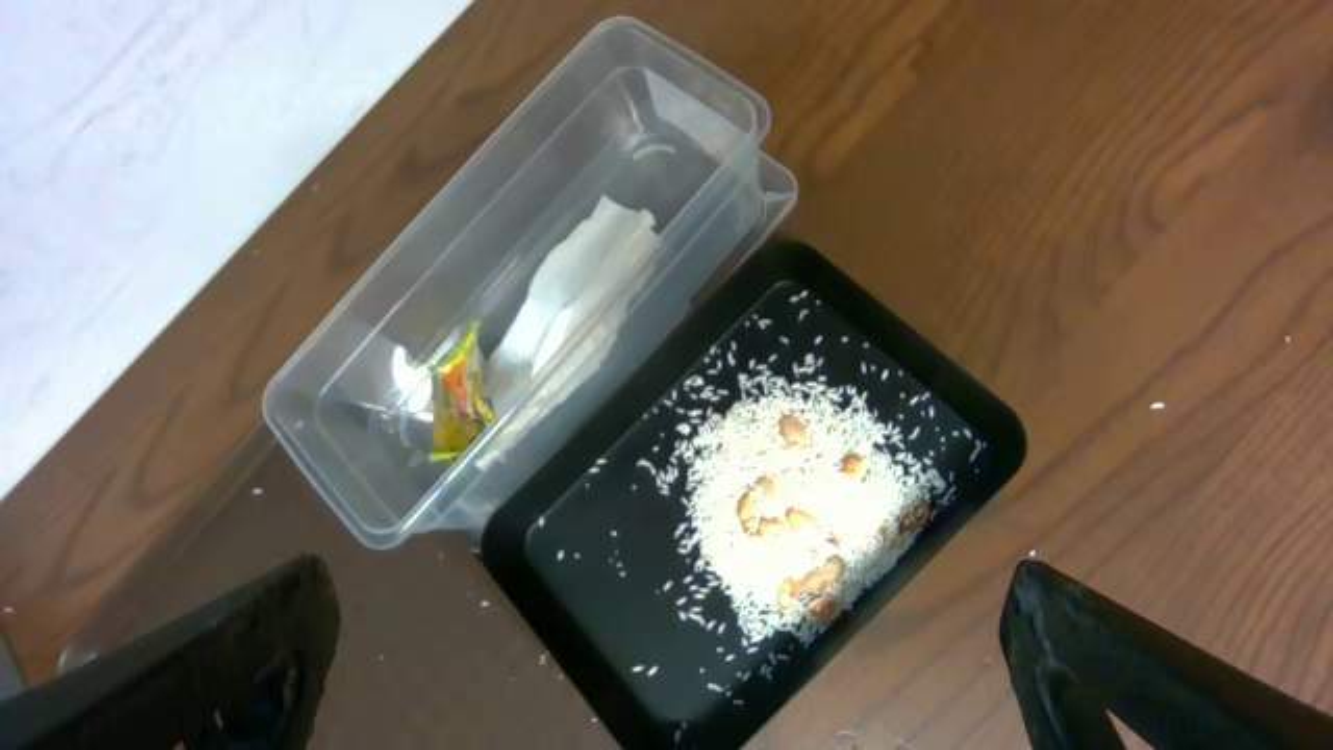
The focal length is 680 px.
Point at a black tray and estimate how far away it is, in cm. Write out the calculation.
Pixel: (580, 555)
Opposite edges: (570, 677), (913, 333)
Size in the image = sqrt((913 - 570)**2 + (677 - 333)**2) = 486 px
True size ~ 28.6 cm
Depth = focal length * true size / size in the image = 680 * 28.6 / 486 = 40.0 cm
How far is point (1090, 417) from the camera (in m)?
0.374
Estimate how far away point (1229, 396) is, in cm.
36.0
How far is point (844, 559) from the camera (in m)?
0.382
